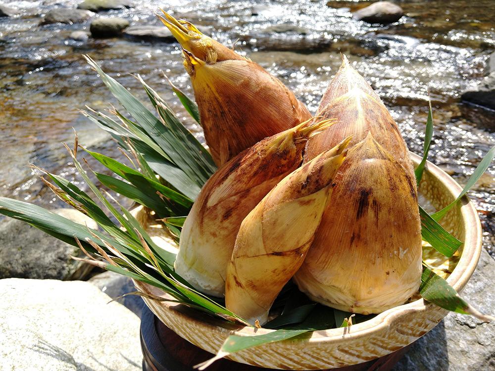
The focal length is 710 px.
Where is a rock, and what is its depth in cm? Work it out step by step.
Position in the image: (119, 290)
Opposite edges: (96, 274), (142, 307)
Span in the image = sqrt((142 - 96)^2 + (307 - 274)^2) = 57 px
Actual span ≈ 8.6 cm
Distance from the camera = focal length * actual span / span in the image = 710 * 8.6 / 57 = 107.1 cm
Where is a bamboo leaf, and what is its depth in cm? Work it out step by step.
Position in the image: (152, 126)
Opposite edges: (88, 57), (203, 183)
Span in the image = sqrt((203 - 88)^2 + (183 - 57)^2) = 171 px
Actual span ≈ 19.9 cm
Distance from the camera = focal length * actual span / span in the image = 710 * 19.9 / 171 = 82.6 cm
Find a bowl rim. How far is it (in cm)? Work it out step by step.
Position in the image: (387, 315)
Opposite edges: (189, 320), (481, 241)
Span in the image = sqrt((481 - 189)^2 + (320 - 241)^2) = 302 px
Actual span ≈ 26.9 cm
Distance from the camera = focal length * actual span / span in the image = 710 * 26.9 / 302 = 63.2 cm
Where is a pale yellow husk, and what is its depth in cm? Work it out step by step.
Position in the image: (278, 236)
Opposite edges: (235, 313), (347, 139)
Span in the image = sqrt((347 - 235)^2 + (313 - 139)^2) = 207 px
Actual span ≈ 17.5 cm
Distance from the camera = focal length * actual span / span in the image = 710 * 17.5 / 207 = 60.0 cm
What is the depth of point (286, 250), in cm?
60.6
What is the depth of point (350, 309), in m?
0.643
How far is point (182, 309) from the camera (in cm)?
63.3
